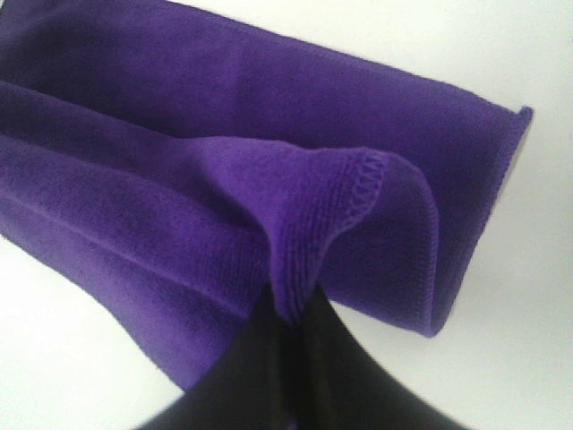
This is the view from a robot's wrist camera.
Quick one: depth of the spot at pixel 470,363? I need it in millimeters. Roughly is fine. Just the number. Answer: 199
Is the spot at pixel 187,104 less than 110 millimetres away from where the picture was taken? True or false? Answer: False
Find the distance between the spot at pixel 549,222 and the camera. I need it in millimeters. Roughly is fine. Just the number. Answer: 189
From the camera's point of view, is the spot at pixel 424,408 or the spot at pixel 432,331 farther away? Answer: spot at pixel 432,331
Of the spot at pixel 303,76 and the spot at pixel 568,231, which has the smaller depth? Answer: spot at pixel 568,231
